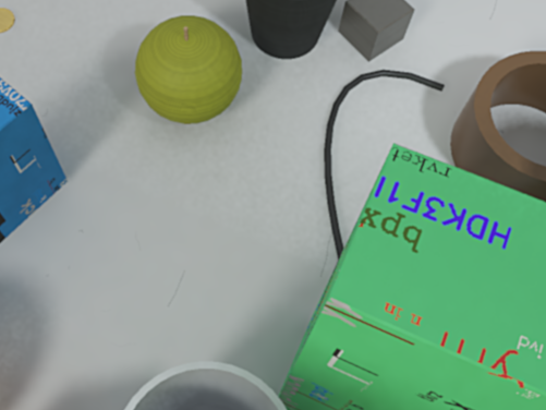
The cube at <375, 20> lies at roughly 0.471 meters from the camera.
From the viewpoint of this photo, point <129, 172> is 0.449 meters away.
distance from the cube at <375, 20> to point <451, 375> is roughly 0.317 meters
In the real scene, point <458, 262> and point <84, 99> are separated by 0.337 meters, point to point.
Looking through the camera, point <84, 99> is about 0.470 meters away.
